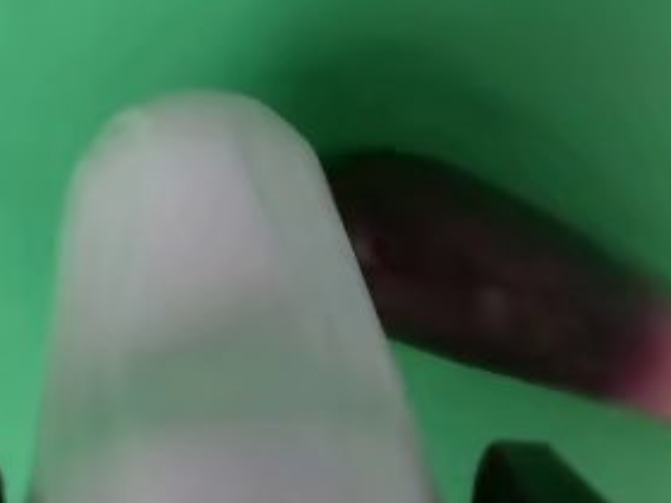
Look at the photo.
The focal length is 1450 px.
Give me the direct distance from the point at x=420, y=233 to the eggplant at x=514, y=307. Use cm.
3.2 centimetres
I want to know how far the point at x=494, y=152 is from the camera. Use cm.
38.3 centimetres
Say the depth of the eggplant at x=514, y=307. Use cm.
36.2 centimetres
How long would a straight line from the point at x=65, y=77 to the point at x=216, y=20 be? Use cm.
3.9 centimetres
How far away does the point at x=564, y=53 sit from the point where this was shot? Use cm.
38.3 centimetres
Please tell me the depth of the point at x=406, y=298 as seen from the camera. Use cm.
35.2 centimetres
